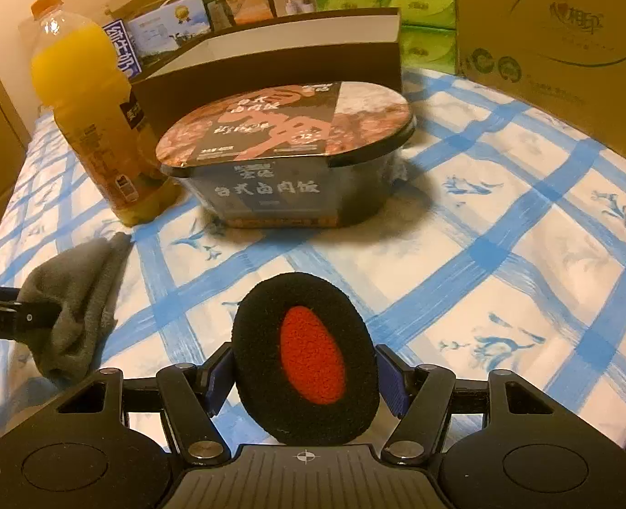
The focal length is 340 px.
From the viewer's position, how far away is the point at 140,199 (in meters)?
0.323

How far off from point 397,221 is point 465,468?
23.6 centimetres

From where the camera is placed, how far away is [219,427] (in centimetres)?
18.4

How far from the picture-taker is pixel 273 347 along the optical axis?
13.5 centimetres

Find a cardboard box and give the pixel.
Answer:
[580, 44]

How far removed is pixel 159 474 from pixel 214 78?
358 millimetres

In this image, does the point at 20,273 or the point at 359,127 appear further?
the point at 20,273

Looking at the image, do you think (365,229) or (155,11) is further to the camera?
(155,11)

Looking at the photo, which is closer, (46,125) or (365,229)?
(365,229)

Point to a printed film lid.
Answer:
(288, 158)

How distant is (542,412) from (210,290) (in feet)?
0.776

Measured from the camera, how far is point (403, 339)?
204mm

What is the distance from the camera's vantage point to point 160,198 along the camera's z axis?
0.339 meters

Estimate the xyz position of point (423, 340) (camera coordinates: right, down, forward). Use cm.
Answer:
(6.9, 5.3, 20.1)

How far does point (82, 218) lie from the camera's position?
14.70 inches

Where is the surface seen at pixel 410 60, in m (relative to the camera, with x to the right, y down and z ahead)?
(0.166, -0.332, 0.499)

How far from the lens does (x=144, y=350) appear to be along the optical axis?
9.00 inches

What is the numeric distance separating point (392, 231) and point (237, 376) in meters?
0.179

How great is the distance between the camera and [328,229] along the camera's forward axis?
0.911ft
